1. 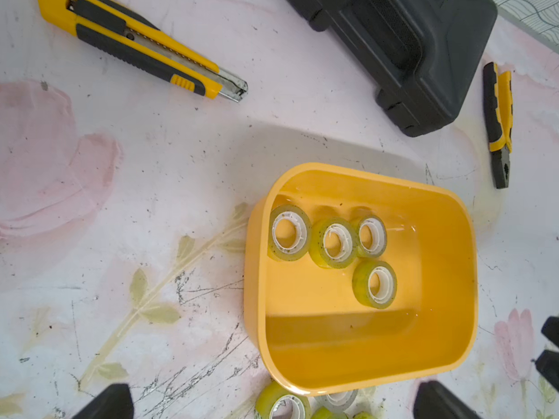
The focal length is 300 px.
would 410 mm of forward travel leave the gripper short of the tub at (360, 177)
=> No
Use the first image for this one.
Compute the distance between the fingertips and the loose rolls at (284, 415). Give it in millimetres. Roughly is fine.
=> Approximately 207 mm
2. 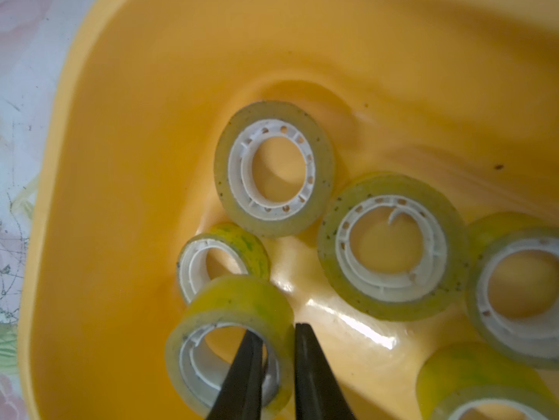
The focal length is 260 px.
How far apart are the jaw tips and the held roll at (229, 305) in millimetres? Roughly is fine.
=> Approximately 27 mm
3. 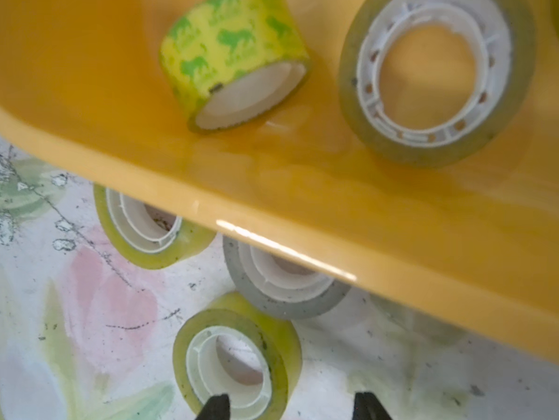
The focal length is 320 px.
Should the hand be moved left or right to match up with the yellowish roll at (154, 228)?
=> Left
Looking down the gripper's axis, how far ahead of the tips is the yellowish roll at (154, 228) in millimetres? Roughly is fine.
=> Approximately 51 mm
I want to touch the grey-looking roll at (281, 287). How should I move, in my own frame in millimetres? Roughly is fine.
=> 3 mm to the left / 27 mm up / 22 mm forward
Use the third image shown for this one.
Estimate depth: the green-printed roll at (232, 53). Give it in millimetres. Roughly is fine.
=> Approximately 75 mm
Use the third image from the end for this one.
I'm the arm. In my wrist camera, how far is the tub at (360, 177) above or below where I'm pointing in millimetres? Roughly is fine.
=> 10 mm up
